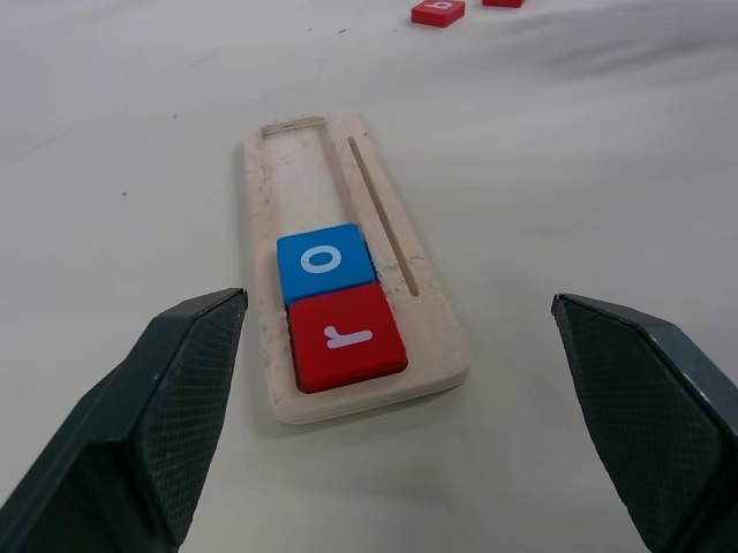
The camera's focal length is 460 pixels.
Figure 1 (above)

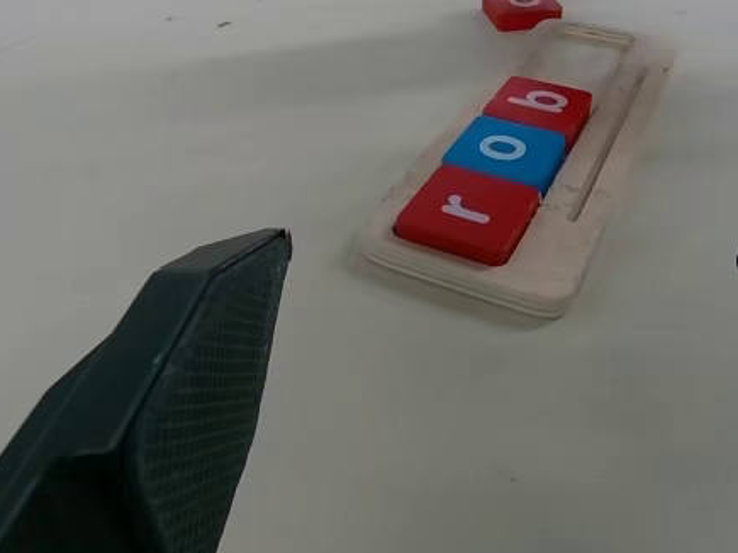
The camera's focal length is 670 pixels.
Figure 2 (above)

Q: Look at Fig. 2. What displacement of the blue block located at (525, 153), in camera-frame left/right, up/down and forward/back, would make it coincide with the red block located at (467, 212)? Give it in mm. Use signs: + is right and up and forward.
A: (-18, -19, -24)
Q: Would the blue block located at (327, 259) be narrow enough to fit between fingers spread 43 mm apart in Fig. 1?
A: yep
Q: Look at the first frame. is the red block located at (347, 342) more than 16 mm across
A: yep
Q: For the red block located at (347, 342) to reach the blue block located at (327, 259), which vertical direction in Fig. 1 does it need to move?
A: up
